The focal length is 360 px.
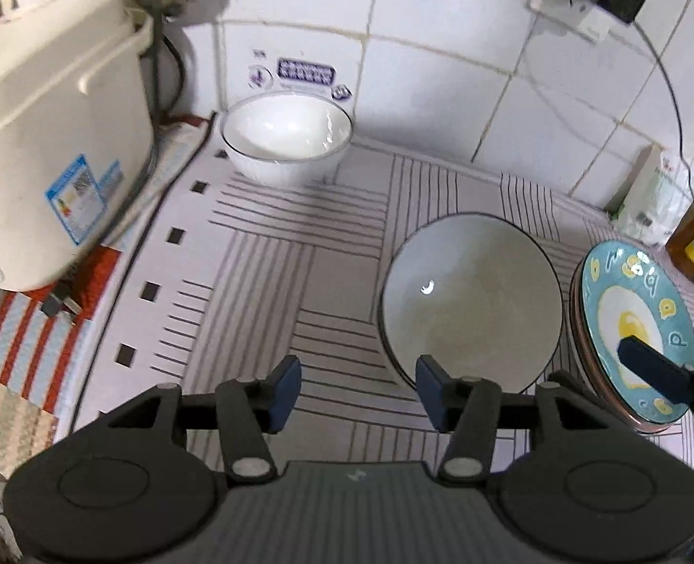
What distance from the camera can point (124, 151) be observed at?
0.260 metres

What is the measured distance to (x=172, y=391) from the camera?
3.33 inches

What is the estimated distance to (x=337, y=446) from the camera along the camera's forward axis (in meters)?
0.226

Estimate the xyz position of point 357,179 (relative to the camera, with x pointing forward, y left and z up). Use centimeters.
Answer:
(35.0, -1.1, 10.2)

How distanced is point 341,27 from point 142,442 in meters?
0.358

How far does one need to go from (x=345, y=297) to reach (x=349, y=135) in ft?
0.462

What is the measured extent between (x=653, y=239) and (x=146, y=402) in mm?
544

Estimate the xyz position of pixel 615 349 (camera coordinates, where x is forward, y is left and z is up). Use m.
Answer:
(0.263, -0.249, -0.064)

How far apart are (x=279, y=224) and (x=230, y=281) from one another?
2.72 inches

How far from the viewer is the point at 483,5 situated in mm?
238

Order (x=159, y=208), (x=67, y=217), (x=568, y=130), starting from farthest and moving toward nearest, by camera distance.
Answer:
(x=568, y=130) > (x=159, y=208) > (x=67, y=217)

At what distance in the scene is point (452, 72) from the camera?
30.9cm

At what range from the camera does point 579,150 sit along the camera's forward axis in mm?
347

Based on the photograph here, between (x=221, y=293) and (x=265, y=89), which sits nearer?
(x=221, y=293)

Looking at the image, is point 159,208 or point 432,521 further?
point 159,208

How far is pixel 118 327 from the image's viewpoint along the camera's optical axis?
24.3 centimetres

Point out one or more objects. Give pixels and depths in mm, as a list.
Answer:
- big grey bowl (472,299): 179 mm
- small white bowl (286,137): 350 mm

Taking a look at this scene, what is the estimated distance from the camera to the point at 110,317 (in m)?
0.246
